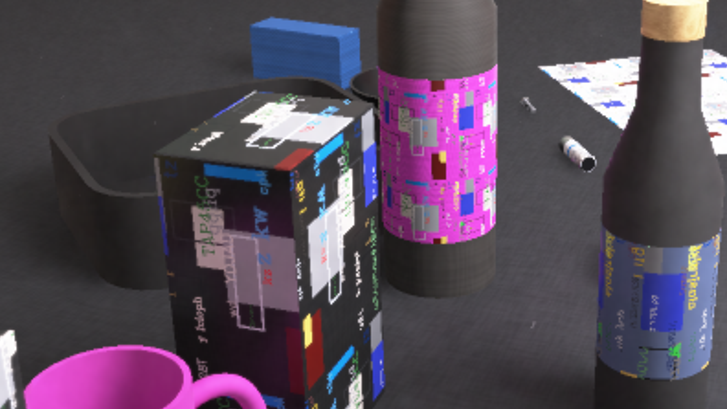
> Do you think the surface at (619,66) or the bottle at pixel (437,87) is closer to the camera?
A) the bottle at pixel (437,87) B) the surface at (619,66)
A
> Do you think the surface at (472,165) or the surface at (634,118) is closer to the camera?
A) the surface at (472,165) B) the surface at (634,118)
B
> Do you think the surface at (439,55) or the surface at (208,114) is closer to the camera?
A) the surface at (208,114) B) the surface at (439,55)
B
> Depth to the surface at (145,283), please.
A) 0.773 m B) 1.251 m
A
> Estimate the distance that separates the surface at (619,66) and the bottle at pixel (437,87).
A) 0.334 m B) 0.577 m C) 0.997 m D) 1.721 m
B
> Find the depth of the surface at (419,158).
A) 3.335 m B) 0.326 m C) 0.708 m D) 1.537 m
C
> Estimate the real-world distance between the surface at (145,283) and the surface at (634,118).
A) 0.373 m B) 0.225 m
A
